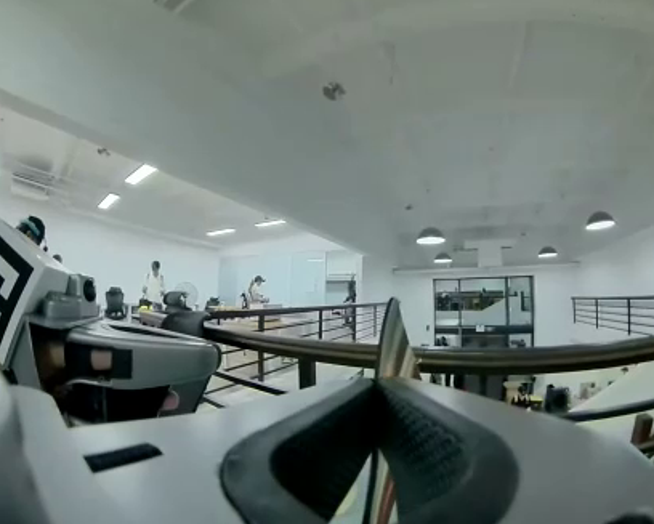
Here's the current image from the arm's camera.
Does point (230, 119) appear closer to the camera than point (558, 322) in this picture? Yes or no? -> yes
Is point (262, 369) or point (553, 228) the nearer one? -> point (262, 369)
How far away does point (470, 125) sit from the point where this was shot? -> ~2.56 m
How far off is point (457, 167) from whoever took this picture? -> ~3.42 m
